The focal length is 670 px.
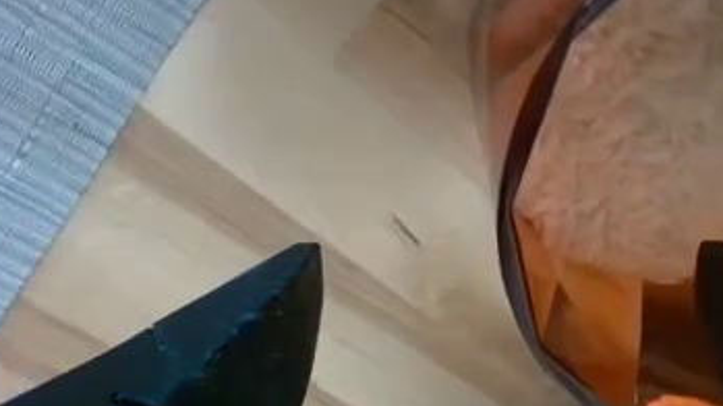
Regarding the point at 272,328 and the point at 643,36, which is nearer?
the point at 272,328

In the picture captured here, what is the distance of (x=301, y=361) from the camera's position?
0.325 feet

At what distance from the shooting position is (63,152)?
206 mm

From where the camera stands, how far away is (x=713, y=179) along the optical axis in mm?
199

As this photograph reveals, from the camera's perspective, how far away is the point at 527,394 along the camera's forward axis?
240 mm

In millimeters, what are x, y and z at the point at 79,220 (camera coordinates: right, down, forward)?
(-81, 5, 215)

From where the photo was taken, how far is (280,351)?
3.50 inches

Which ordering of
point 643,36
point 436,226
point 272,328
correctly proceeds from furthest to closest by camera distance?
point 436,226 → point 643,36 → point 272,328

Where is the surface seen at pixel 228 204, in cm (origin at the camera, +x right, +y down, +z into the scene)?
(-3.8, 0.0, 21.3)

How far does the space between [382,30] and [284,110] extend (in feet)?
0.119

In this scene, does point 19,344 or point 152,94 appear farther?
point 19,344

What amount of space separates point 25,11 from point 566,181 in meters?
0.155

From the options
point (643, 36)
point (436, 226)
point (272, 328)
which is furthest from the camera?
point (436, 226)

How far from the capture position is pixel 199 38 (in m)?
0.194

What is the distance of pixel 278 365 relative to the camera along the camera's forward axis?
88 mm

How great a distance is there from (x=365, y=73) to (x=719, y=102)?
10.6cm

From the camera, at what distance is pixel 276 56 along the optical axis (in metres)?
0.195

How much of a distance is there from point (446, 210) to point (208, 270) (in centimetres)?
7.5

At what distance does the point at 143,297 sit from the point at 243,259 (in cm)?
3.3

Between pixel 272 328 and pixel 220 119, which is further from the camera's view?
pixel 220 119

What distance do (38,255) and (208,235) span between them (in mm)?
49

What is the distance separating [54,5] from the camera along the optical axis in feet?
0.623

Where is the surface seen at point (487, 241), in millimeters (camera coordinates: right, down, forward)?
(41, 12, 217)
